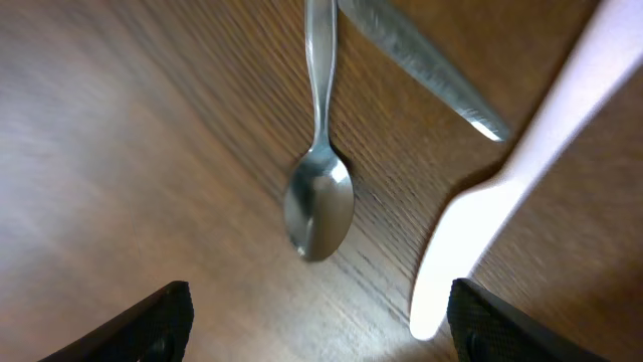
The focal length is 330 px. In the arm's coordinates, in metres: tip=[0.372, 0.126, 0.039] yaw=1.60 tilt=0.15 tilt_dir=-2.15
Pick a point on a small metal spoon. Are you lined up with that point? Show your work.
Small metal spoon: pixel (320, 201)
Spot straight below the gripper: (333, 227)
Offset right in the picture ≈ -0.006 m
Offset up in the picture ≈ 0.011 m
Picture right, in the arm's axes = (cos(yaw), sin(yaw)) = (cos(1.60), sin(1.60)) = (-0.029, 1.000)
Picture up, in the arm's axes = (-sin(yaw), cos(yaw)) = (-1.000, -0.029)
Move = offset right × picture right + offset up × picture up = -0.006 × (-0.029, 1.000) + 0.011 × (-1.000, -0.029) = (-0.011, -0.006) m
New position = tip + move = (0.372, 0.126) + (-0.011, -0.006) = (0.361, 0.120) m
Distance to move = √((-0.011)² + (-0.006)²) = 0.013 m
Lined up (within 0.02 m)? 0.013 < 0.02, so yes
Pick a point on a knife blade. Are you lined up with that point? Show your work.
Knife blade: pixel (422, 65)
Spot straight below the gripper: (333, 227)
Offset right in the picture ≈ 0.028 m
Offset up in the picture ≈ 0.063 m
Picture right, in the arm's axes = (cos(yaw), sin(yaw)) = (cos(1.60), sin(1.60)) = (-0.029, 1.000)
Picture up, in the arm's axes = (-sin(yaw), cos(yaw)) = (-1.000, -0.029)
Move = offset right × picture right + offset up × picture up = 0.028 × (-0.029, 1.000) + 0.063 × (-1.000, -0.029) = (-0.064, 0.026) m
New position = tip + move = (0.372, 0.126) + (-0.064, 0.026) = (0.308, 0.152) m
Distance to move = √((-0.064)² + 0.026²) = 0.069 m
Lined up (within 0.02 m)? 0.069 ≥ 0.02, so no
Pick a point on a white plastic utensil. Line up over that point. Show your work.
White plastic utensil: pixel (502, 191)
Spot straight below the gripper: (333, 227)
Offset right in the picture ≈ 0.064 m
Offset up in the picture ≈ 0.018 m
Picture right, in the arm's axes = (cos(yaw), sin(yaw)) = (cos(1.60), sin(1.60)) = (-0.029, 1.000)
Picture up, in the arm's axes = (-sin(yaw), cos(yaw)) = (-1.000, -0.029)
Move = offset right × picture right + offset up × picture up = 0.064 × (-0.029, 1.000) + 0.018 × (-1.000, -0.029) = (-0.020, 0.063) m
New position = tip + move = (0.372, 0.126) + (-0.020, 0.063) = (0.352, 0.189) m
Distance to move = √((-0.020)² + 0.063²) = 0.066 m
Lined up to begin with (within 0.02 m)? 0.066 ≥ 0.02, so no
